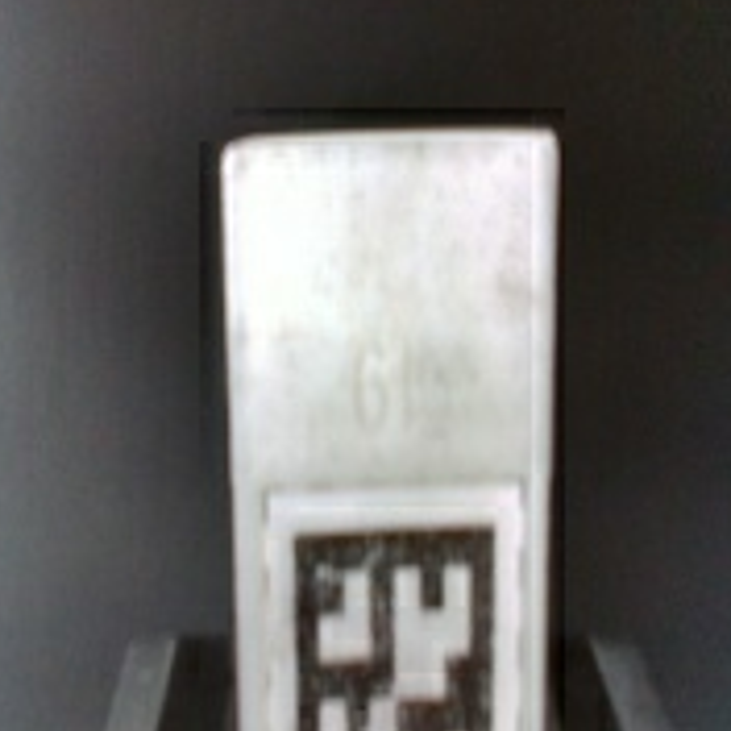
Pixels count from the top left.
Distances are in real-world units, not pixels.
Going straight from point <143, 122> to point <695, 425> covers 0.100 metres.
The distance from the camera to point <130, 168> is 0.095 metres.
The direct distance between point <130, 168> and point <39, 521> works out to 0.036 metres.
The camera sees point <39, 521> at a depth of 0.103 metres.
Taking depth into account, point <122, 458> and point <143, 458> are 0.003 metres apart.
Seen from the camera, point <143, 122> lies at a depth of 0.094 metres.
